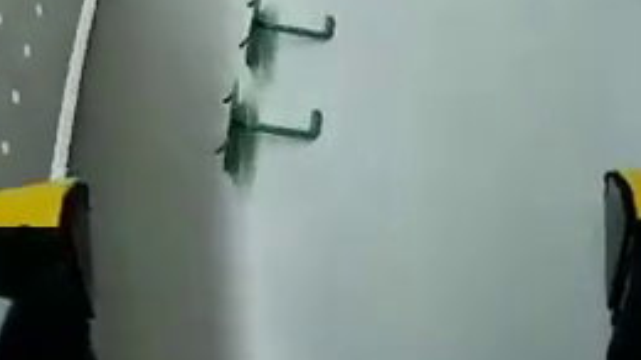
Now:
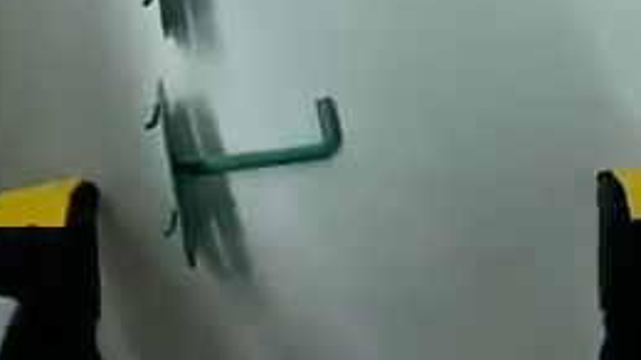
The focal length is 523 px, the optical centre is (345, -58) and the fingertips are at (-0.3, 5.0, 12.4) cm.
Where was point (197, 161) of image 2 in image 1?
[244, 124]
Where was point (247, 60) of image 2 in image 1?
[286, 89]
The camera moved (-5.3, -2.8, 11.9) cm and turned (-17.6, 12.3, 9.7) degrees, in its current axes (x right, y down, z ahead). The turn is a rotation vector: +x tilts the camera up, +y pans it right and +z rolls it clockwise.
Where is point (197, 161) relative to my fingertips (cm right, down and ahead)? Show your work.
Match in image 1: (244, 124)
Lens distortion: significant, but it mostly cancels in the depth
Corrected for the turn = (244, 124) rotated by (17.6, -12.3, -9.7) degrees = (150, -14)
Disparity in y = -14 - 161 = -175 px
Pixels from centre = -14 - (-58) = 44 px
Depth = (focal length * move down - pixels from centre * move ahead) / disparity = (523 * (-2.8) - 44 * 11.9) / (-175) = (-1464.4 - 523.6) / (-175) = -1988 / (-175) = 11.4 cm
Right of the camera ~ -3.5 cm
Down from the camera ~ 5.2 cm
Offset = (right, down, depth) - fingertips = (-3.5, 5.2, 11.4) - (-0.3, 5.0, 12.4) = (-3.2, 0.2, -1.0) cm
Between the fingers? maybe
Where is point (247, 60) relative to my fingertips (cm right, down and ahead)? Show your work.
Match in image 1: (286, 89)
Lens distortion: small
Corrected for the turn = (286, 89) rotated by (17.6, -12.3, -9.7) degrees = (185, -55)
Disparity in y = -55 - 60 = -115 px
Pixels from centre = -55 - (-58) = 3 px
Depth = (focal length * move down - pixels from centre * move ahead) / disparity = (523 * (-2.8) - 3 * 11.9) / (-115) = (-1464.4 - 35.7) / (-115) = -1500.1 / (-115) = 13.0 cm
Right of the camera = (x - centre x) * depth / focal length = (247 - 345) * 13.0 / 523 = -2.4 cm
Down from the camera = (y - centre y) * depth / focal length = (60 - (-58)) * 13.0 / 523 = 2.9 cm
Offset = (right, down, depth) - fingertips = (-2.4, 2.9, 13.0) - (-0.3, 5.0, 12.4) = (-2.1, -2.1, 0.6) cm
Between the fingers? no
